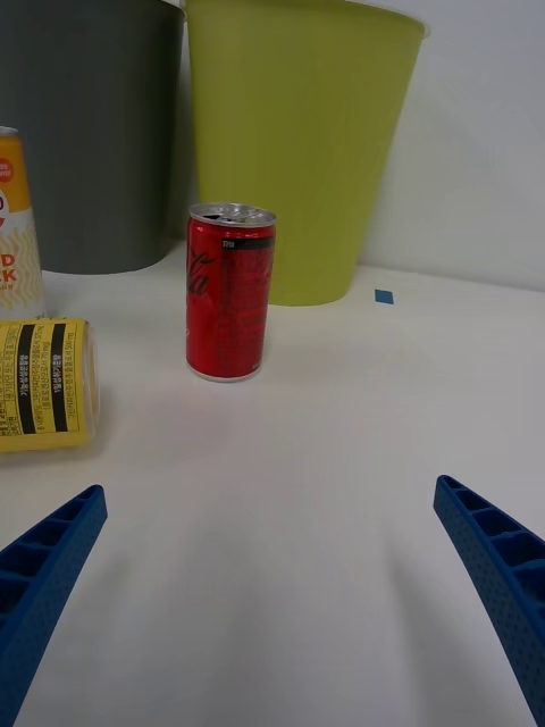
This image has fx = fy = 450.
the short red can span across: 0.05 m
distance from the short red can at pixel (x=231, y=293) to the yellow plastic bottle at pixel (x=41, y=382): 0.11 m
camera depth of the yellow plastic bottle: 0.19 m
